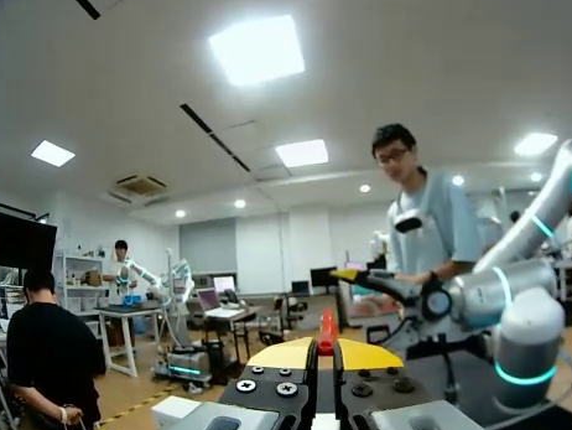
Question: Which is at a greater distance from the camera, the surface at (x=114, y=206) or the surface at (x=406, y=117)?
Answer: The surface at (x=114, y=206) is farther.

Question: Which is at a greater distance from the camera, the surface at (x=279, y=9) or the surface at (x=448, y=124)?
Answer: The surface at (x=448, y=124) is farther.

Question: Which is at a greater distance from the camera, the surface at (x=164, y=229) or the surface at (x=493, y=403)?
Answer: The surface at (x=164, y=229) is farther.

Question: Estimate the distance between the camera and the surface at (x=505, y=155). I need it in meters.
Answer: Roughly 3.15 m.

